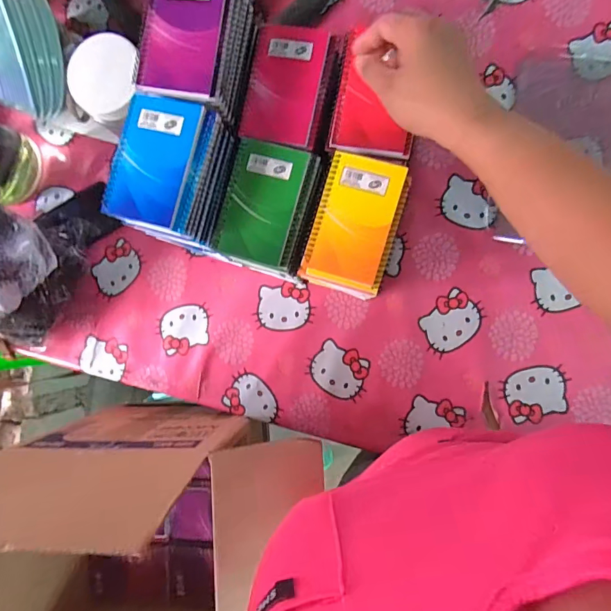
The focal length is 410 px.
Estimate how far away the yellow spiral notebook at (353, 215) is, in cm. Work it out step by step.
Edges: (376, 158), (336, 289)
True size ≈ 15.0 cm
Apparent size = √((376 - 336)² + (289 - 158)²) = 137 px
Depth = focal length × true size / apparent size = 410 × 15.0 / 137 = 44.9 cm
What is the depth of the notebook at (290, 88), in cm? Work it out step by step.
Edges: (303, 28), (280, 144)
True size ≈ 13.6 cm
Apparent size = √((303 - 280)² + (144 - 28)²) = 118 px
Depth = focal length × true size / apparent size = 410 × 13.6 / 118 = 47.3 cm
